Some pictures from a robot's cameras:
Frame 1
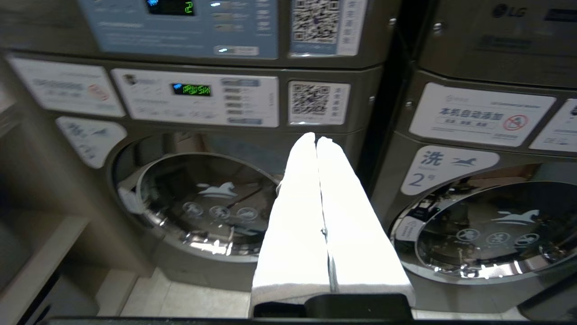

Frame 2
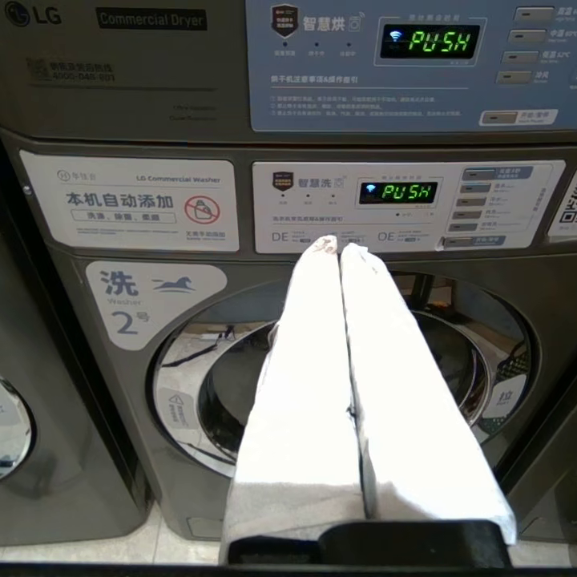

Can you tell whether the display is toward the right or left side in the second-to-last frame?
left
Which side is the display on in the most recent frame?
right
